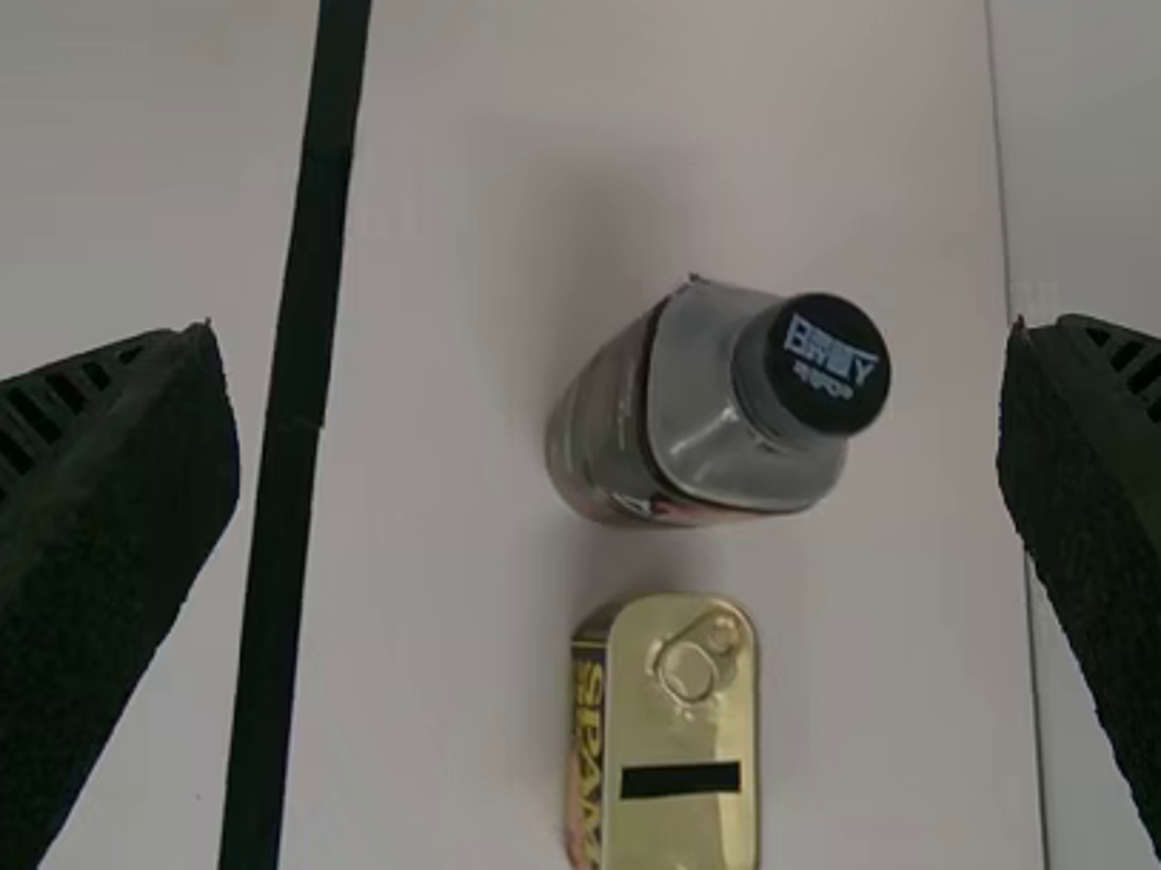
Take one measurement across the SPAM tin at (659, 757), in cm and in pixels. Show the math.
Actual size: about 6.4 cm
Opposite edges: (569, 757), (757, 757)
Size in the image = 757 - 569 = 188 px
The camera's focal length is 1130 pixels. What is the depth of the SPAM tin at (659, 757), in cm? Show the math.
Depth = focal length * actual size / size in the image = 1130 * 6.4 / 188 = 38.5 cm
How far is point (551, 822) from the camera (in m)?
0.389
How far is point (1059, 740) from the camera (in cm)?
46.4
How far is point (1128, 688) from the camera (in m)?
0.085
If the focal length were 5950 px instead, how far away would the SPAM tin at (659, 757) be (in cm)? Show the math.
Depth = focal length * actual size / size in the image = 5950 * 6.4 / 188 = 202.6 cm
